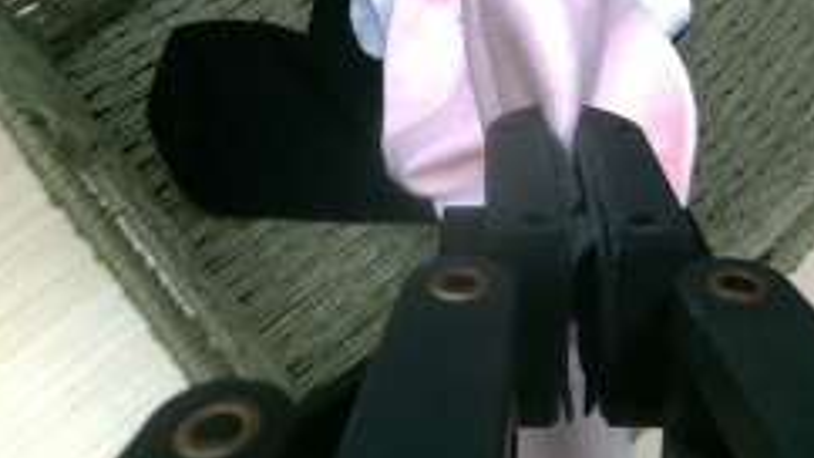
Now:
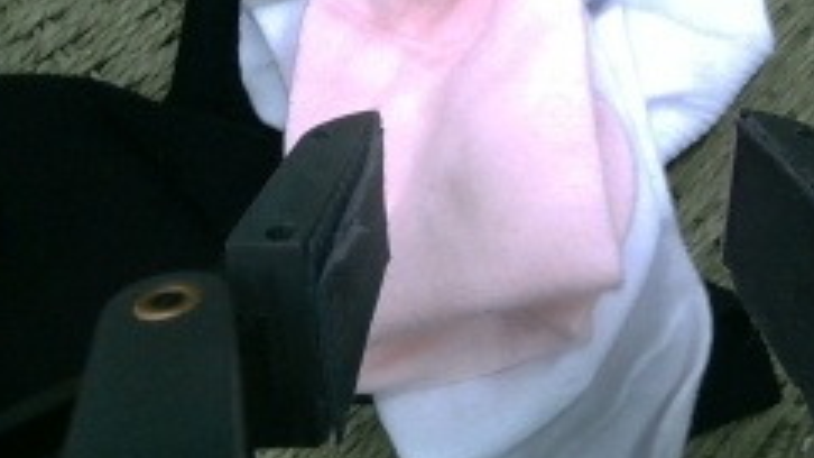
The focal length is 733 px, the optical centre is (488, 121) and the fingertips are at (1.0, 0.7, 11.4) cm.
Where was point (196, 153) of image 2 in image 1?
[331, 67]
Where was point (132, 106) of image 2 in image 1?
[294, 42]
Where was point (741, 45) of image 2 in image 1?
[671, 17]
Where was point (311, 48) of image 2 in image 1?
[400, 9]
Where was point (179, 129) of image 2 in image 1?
[321, 55]
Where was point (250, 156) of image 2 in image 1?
[361, 72]
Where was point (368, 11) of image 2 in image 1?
out of view
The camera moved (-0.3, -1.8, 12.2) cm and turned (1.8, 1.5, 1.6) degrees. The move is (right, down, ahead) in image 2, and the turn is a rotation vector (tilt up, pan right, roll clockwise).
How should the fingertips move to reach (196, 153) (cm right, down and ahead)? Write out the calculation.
Match in image 1: (331, 67)
Lens distortion: small
With the camera's turn undone = (331, 67) rotated by (-1.8, -1.5, -1.6) degrees = (310, 95)
Parallax in x = 310 - 196 = 114 px
Pixels from centre = 310 - 488 = -178 px
Depth = (focal length * move right - pixels from centre * move ahead) / parallax = (733 * (-0.3) - (-178) * 12.2) / 114 = (-219.9 - (-2171.6)) / 114 = 1951.7 / 114 = 17.1 cm
Right of the camera = (x - centre x) * depth / focal length = (196 - 488) * 17.1 / 733 = -6.8 cm
Down from the camera = (y - centre y) * depth / focal length = (153 - 121) * 17.1 / 733 = 0.7 cm
Offset = (right, down, depth) - fingertips = (-6.8, 0.7, 17.1) - (1.0, 0.7, 11.4) = (-7.8, 0.0, 5.7) cm
Between the fingers? no
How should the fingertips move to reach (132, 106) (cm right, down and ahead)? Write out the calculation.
Match in image 1: (294, 42)
Lens distortion: small
With the camera's turn undone = (294, 42) rotated by (-1.8, -1.5, -1.6) degrees = (272, 70)
Parallax in x = 272 - 132 = 140 px
Pixels from centre = 272 - 488 = -216 px
Depth = (focal length * move right - pixels from centre * move ahead) / parallax = (733 * (-0.3) - (-216) * 12.2) / 140 = (-219.9 - (-2635.2)) / 140 = 2415.3 / 140 = 17.3 cm
Right of the camera = (x - centre x) * depth / focal length = (132 - 488) * 17.3 / 733 = -8.4 cm
Down from the camera = (y - centre y) * depth / focal length = (106 - 121) * 17.3 / 733 = -0.4 cm
Offset = (right, down, depth) - fingertips = (-8.4, -0.4, 17.3) - (1.0, 0.7, 11.4) = (-9.4, -1.1, 5.9) cm
Between the fingers? no
